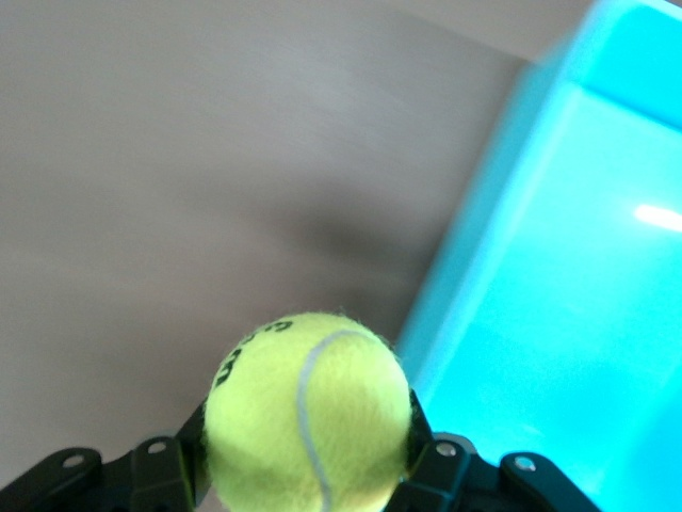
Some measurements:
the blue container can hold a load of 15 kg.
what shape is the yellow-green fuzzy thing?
it's round, like a sphere.
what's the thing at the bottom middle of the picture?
it's a tennis ball.
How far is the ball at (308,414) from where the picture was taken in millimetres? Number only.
107
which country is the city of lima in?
peru
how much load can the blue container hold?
it can hold 15 kg.
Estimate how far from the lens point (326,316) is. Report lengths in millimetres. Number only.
132
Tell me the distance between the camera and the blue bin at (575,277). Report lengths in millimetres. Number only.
321
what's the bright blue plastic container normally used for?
storing or holding things
